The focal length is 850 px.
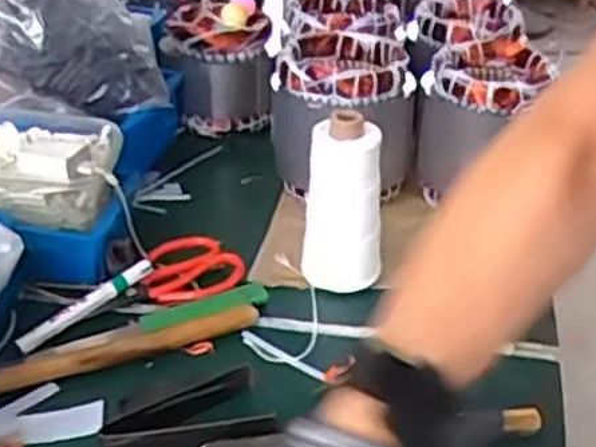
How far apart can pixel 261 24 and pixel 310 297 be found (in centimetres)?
41.0

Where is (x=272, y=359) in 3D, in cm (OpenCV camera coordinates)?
(-2.1, 11.7, 73.2)

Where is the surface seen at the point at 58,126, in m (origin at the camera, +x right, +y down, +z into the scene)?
(-0.232, -0.093, 0.873)

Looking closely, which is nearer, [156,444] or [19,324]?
[156,444]

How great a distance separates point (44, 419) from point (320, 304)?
25.6 cm

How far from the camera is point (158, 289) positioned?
799mm

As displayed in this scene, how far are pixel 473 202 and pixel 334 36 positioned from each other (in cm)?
63.5

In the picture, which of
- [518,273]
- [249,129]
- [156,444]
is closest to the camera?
[518,273]

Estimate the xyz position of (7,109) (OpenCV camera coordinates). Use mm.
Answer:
(-281, -109, 879)

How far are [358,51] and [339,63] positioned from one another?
25 mm

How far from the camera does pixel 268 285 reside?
81.9 cm

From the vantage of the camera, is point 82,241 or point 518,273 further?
point 82,241

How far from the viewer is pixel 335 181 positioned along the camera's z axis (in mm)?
779

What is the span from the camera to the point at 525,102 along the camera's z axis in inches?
34.55

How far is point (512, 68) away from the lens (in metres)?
0.969

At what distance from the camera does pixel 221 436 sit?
63.0 cm

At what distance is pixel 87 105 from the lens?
0.912 meters

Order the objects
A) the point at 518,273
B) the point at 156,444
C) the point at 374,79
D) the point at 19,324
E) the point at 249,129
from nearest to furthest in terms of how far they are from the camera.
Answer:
1. the point at 518,273
2. the point at 156,444
3. the point at 19,324
4. the point at 374,79
5. the point at 249,129

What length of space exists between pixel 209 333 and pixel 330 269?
0.460 feet

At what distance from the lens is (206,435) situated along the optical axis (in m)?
0.637

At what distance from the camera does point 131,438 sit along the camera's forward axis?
24.88 inches

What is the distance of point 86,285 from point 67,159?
0.388ft

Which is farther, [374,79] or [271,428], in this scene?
[374,79]
